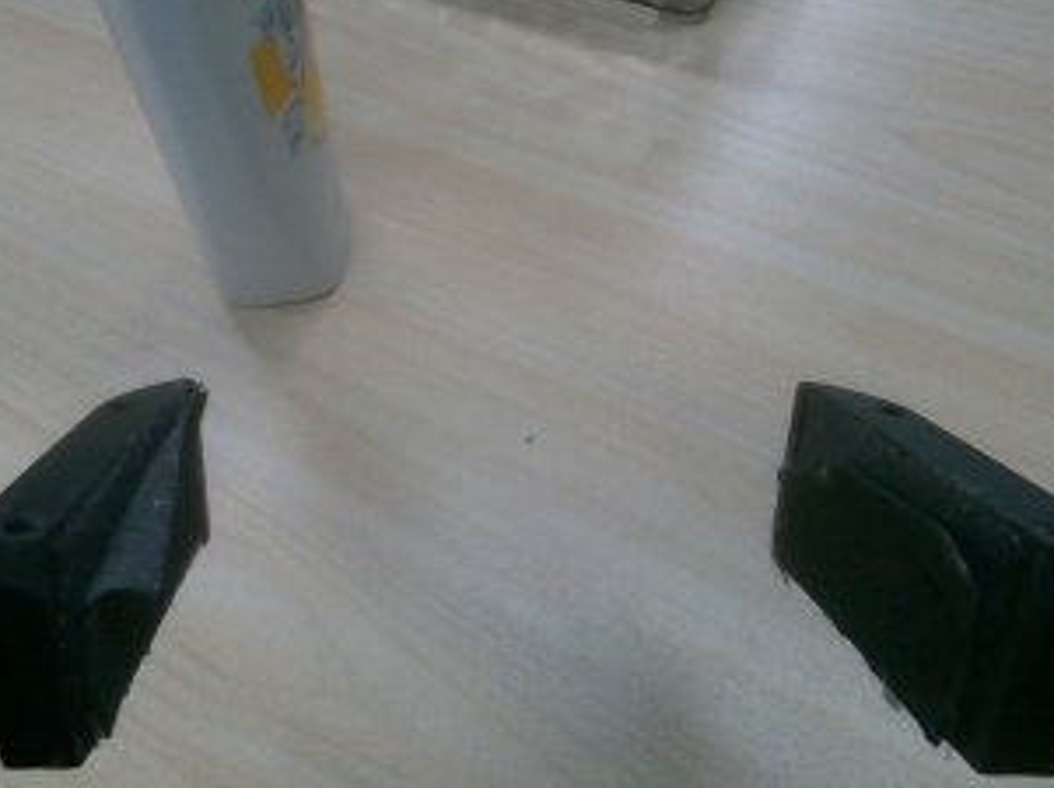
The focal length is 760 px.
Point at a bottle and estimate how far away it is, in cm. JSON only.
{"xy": [201, 5], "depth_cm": 11.9}
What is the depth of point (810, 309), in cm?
17.6
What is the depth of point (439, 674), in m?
0.135
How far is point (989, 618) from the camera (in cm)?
6.6
